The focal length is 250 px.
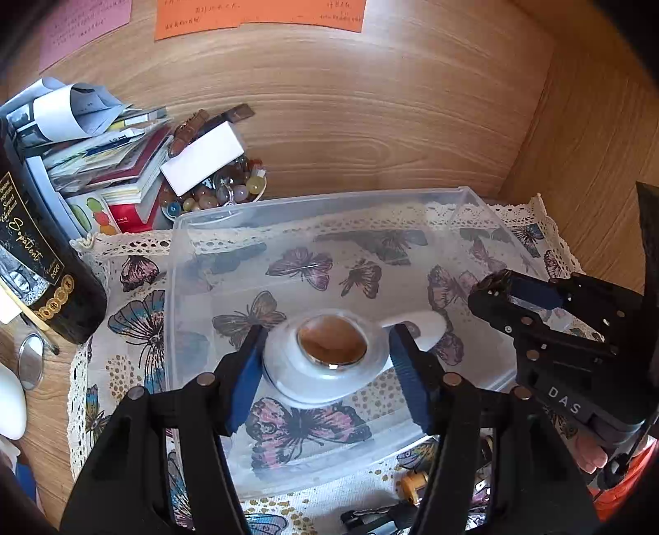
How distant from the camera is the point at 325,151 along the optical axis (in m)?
0.278

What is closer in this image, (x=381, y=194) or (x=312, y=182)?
(x=381, y=194)

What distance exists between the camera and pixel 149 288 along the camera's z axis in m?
0.172

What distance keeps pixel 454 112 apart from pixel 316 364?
338 mm

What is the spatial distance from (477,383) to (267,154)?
0.310m

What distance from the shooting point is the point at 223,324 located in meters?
0.175

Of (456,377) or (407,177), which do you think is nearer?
(456,377)

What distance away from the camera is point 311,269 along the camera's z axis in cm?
22.0

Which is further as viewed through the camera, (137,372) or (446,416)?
(137,372)

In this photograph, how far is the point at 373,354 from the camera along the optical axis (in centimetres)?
10.3

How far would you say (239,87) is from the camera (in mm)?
197

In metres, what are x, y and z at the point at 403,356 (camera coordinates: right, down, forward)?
(0.030, 0.037, 0.095)

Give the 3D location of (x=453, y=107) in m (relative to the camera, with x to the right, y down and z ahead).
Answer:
(0.161, -0.206, 0.253)

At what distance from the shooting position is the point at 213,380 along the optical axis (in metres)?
0.073

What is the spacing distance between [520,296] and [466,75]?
0.901 ft

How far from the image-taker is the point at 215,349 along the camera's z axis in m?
0.162

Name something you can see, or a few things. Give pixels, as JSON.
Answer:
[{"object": "wooden worktop", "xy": [45, 407]}]

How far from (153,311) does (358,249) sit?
0.631ft
